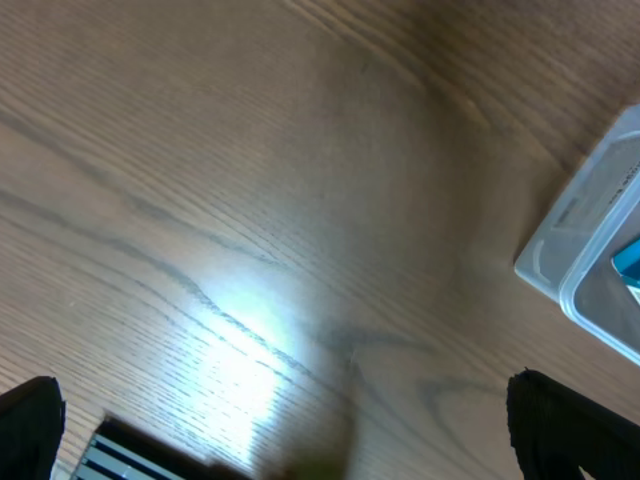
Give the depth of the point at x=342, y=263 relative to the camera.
0.369 metres.
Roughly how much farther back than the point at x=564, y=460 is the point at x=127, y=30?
0.257 metres.
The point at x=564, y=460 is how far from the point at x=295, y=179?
0.299 metres.
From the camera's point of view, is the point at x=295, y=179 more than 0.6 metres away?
No.
